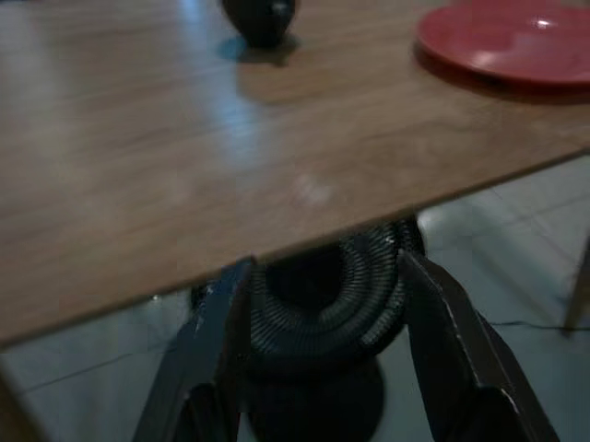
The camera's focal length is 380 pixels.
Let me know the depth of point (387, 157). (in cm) 27.7 cm
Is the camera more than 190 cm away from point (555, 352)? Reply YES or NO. NO
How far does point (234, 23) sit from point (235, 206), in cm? 27.6 cm
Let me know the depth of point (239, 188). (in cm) 26.9 cm
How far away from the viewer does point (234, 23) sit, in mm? 425 mm
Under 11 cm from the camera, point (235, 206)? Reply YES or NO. NO
